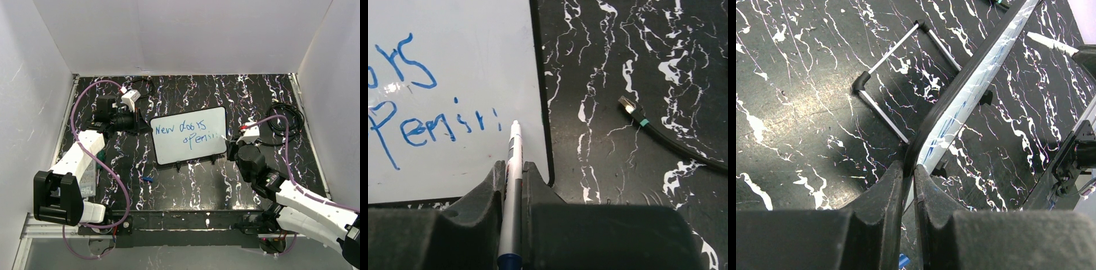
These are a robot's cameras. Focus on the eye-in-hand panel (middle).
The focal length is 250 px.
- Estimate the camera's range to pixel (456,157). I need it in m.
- Roughly 0.233 metres.
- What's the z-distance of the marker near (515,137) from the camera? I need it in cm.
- The camera is 18.2 centimetres from the marker near (515,137).
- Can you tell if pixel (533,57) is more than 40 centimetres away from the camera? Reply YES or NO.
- NO
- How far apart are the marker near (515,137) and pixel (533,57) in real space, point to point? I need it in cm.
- Roughly 6.3 centimetres in a straight line.
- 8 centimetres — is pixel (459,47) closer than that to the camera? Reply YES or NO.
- NO
